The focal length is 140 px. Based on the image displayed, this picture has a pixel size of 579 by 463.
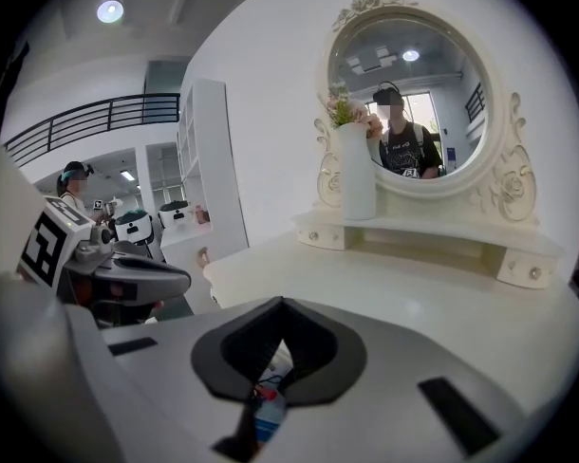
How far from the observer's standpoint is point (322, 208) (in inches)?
19.98

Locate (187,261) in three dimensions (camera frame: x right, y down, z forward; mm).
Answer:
(-667, 199, 812)

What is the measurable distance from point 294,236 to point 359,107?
455 mm

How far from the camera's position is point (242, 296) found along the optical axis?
0.260 m

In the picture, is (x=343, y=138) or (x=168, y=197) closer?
(x=343, y=138)

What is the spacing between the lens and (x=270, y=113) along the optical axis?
56.8 cm

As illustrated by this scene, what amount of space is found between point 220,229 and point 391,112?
107.7 centimetres

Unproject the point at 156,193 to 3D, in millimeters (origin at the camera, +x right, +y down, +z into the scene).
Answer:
(-3239, -923, 2645)

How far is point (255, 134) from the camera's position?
0.688 metres

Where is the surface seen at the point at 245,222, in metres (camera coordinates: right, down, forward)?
(-0.338, -0.069, 1.064)

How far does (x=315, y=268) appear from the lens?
32.3 cm

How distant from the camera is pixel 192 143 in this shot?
887mm

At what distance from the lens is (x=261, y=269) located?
1.145 ft

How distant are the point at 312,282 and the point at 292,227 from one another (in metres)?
0.435

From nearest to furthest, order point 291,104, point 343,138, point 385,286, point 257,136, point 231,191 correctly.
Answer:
point 385,286 < point 343,138 < point 291,104 < point 257,136 < point 231,191

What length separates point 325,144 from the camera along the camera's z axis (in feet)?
1.404

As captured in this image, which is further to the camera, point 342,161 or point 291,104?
point 291,104

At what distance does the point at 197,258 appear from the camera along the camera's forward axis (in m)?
0.666

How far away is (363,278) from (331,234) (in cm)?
15.4

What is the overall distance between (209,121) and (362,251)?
117.4 cm

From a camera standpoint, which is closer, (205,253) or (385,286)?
(385,286)

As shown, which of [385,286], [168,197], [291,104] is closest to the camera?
[385,286]

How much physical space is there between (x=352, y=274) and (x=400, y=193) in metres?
0.253
